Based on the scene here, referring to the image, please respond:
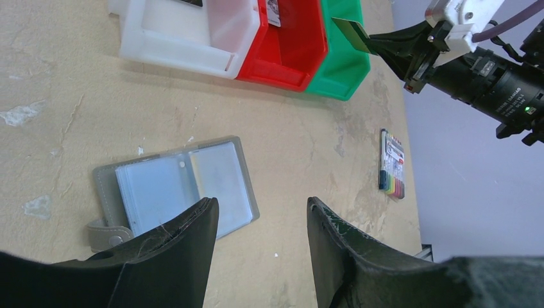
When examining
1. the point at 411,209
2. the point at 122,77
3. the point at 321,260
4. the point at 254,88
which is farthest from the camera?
the point at 411,209

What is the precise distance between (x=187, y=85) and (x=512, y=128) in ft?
1.172

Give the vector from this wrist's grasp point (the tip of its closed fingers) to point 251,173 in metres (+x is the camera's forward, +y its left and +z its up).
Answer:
(0.200, 0.023, 0.004)

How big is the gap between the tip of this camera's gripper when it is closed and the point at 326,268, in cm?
6.2

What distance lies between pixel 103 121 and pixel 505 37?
31.93 inches

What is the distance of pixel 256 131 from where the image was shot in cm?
36.3

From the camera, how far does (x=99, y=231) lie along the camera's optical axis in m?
0.205

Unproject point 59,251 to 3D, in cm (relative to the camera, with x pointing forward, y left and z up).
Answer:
(20.6, 16.4, -7.2)

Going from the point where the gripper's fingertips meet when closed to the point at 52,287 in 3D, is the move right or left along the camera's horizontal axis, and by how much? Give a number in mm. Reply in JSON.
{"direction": "left", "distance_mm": 26}

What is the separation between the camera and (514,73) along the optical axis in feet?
0.906

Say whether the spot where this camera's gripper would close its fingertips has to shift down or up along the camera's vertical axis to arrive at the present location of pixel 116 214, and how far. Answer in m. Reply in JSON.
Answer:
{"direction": "down", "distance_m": 0.024}

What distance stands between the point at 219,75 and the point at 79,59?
125 mm

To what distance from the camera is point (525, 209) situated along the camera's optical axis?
59.1 centimetres

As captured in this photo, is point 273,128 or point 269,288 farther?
point 273,128

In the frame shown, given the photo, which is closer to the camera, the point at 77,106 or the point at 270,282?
the point at 77,106

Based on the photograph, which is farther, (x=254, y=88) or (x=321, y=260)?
(x=254, y=88)

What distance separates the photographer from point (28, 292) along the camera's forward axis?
0.124 ft

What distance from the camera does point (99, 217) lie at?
0.745 ft

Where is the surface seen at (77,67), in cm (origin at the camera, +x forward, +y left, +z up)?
(23.0, 16.8, 7.6)

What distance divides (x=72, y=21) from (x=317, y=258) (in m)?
0.275

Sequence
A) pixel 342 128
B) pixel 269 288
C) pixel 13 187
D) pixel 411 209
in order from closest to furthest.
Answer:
pixel 13 187
pixel 269 288
pixel 342 128
pixel 411 209

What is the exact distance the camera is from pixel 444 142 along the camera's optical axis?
0.705 m

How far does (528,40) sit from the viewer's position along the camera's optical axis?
0.869 feet

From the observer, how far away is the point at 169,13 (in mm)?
294

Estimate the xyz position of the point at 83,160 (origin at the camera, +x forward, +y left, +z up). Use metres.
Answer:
(0.225, 0.159, -0.003)

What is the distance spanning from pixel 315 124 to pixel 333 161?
0.243ft

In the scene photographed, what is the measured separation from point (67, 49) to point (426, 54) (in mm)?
336
